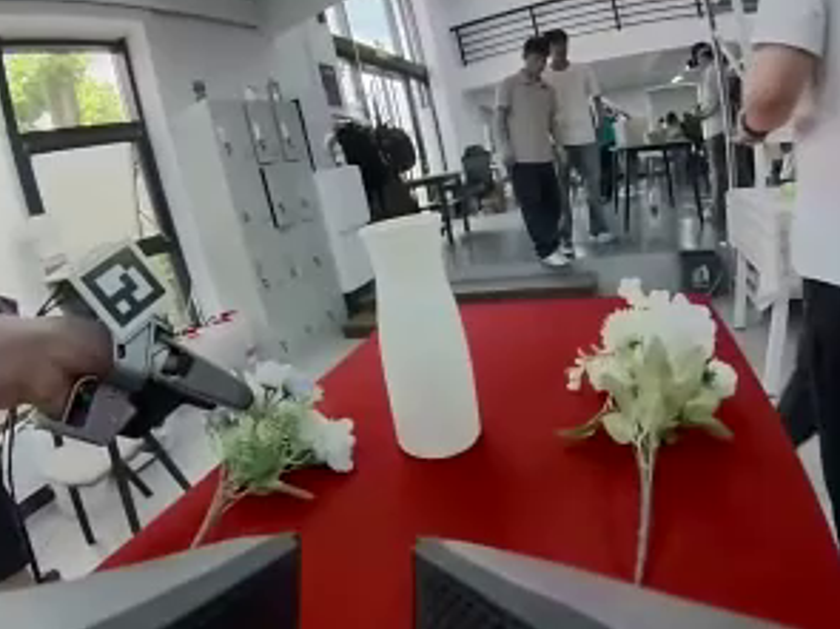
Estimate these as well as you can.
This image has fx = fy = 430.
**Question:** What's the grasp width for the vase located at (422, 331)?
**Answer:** 8.2cm

